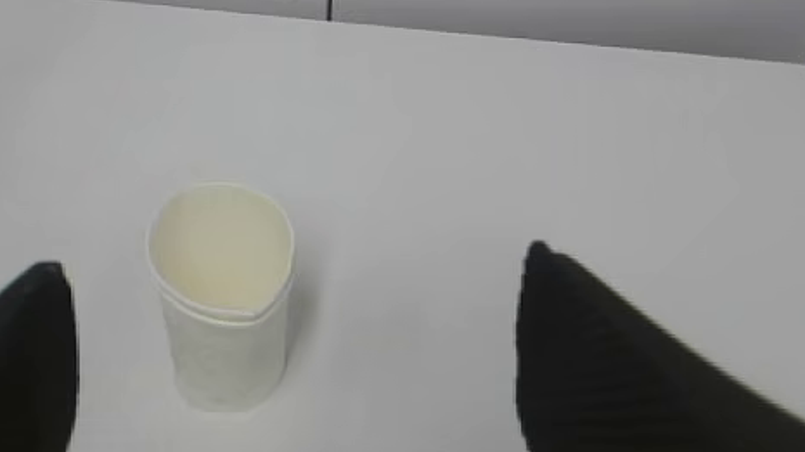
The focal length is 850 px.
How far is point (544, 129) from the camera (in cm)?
56.9
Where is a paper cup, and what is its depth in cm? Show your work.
Pixel: (218, 239)
Endpoints: (220, 184), (220, 409)
Size in the image = 409 - 184 = 225 px
Actual size ≈ 10.4 cm
Distance = focal length * actual size / size in the image = 850 * 10.4 / 225 = 39.3 cm
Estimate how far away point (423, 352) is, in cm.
43.1
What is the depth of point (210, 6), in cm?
71.4
